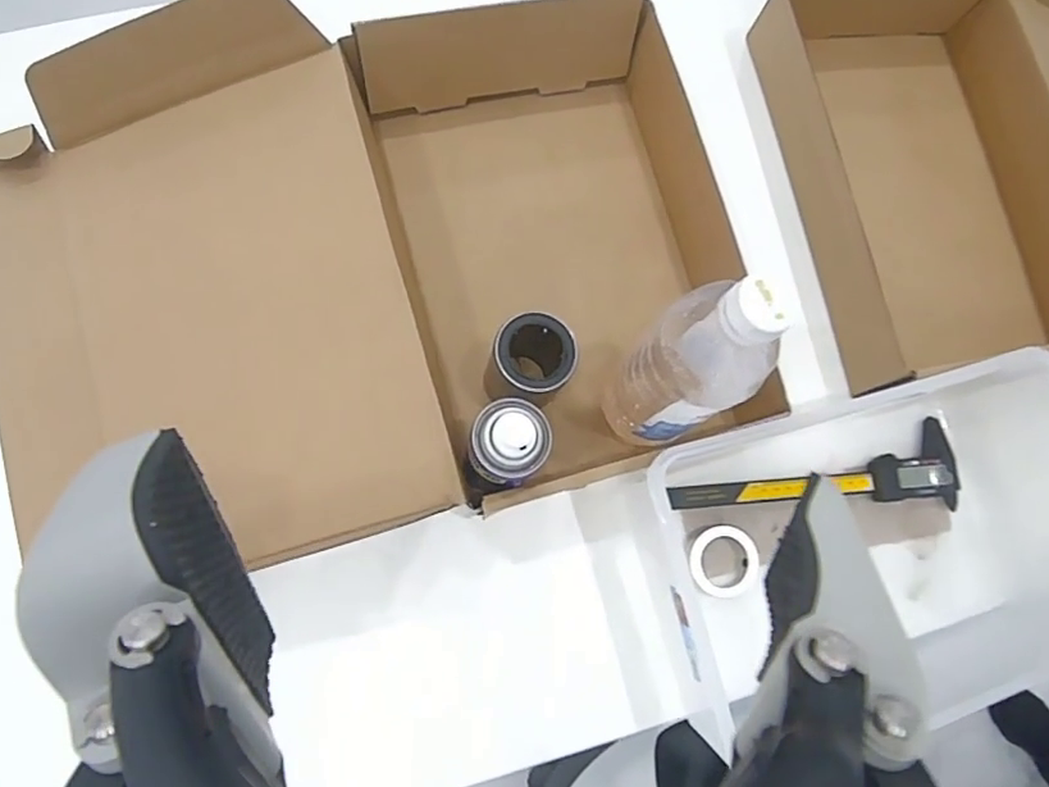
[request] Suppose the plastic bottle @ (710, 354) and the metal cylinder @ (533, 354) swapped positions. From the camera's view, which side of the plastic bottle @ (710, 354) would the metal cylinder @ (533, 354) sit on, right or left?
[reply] Right.
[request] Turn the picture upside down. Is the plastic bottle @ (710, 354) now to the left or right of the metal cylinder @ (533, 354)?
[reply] Left.
